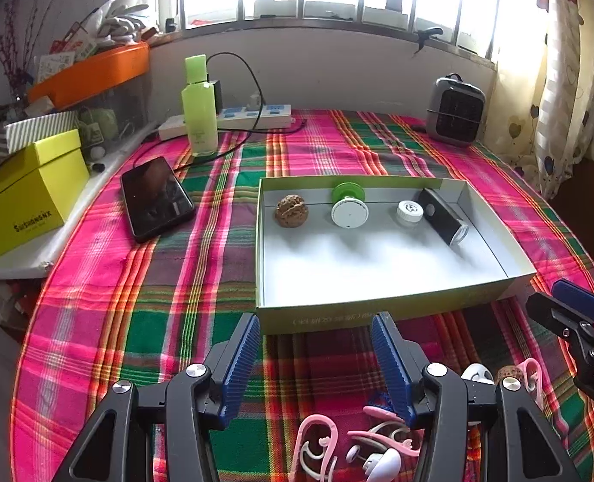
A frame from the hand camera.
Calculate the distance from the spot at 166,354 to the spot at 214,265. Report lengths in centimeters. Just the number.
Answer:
8.7
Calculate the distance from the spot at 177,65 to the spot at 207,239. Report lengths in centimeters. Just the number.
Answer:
53.0
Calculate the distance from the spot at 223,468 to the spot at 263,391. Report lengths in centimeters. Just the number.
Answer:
6.0
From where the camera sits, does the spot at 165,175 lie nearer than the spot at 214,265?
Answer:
No.
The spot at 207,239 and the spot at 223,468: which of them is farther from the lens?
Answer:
spot at 207,239
